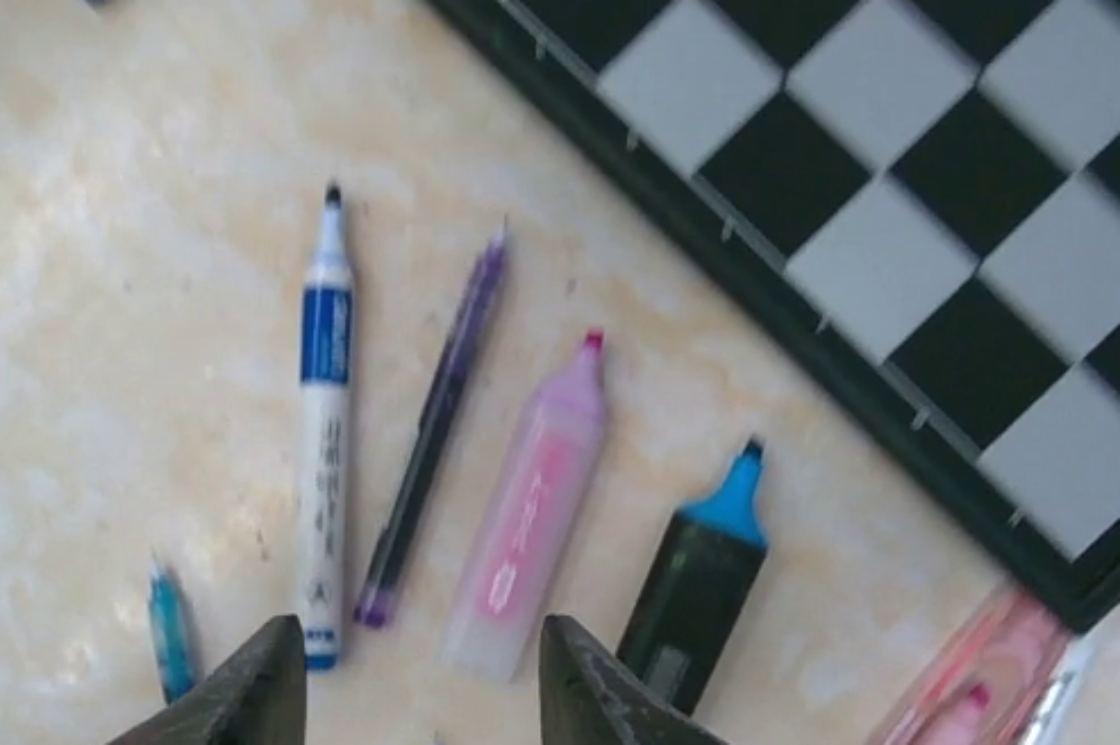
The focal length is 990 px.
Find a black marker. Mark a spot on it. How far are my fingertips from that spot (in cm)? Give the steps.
Where the fingertips would meet: pixel (423, 645), depth ≈ 14.9 cm
Black marker: pixel (714, 548), depth ≈ 26.5 cm
Forward = object depth - fingertip depth = 26.5 - 14.9 = 11.6 cm
Right of the fingertips ≈ 7.5 cm
Down from the fingertips ≈ -1.0 cm
Straight-line distance = √(forward² + right² + down²) = √(11.6² + 7.5² + (-1.0)²) = 13.8 cm
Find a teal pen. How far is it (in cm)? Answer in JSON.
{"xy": [164, 598], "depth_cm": 28.6}
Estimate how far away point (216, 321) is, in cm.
29.3
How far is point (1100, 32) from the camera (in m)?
0.255
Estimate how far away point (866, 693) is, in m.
0.276
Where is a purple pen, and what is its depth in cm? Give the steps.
Position in the image: (487, 280)
Edge pixels: (369, 624), (500, 230)
Size in pixels = √((500 - 369)² + (624 - 230)²) = 415 px
Real size ≈ 11.8 cm
Distance from the camera = focal length × real size / size in pixels = 990 × 11.8 / 415 = 28.1 cm
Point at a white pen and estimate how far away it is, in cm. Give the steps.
Position in the image: (326, 285)
Edge pixels: (316, 668), (331, 182)
Size in pixels = √((331 - 316)² + (668 - 182)²) = 486 px
Real size ≈ 13.9 cm
Distance from the camera = focal length × real size / size in pixels = 990 × 13.9 / 486 = 28.3 cm
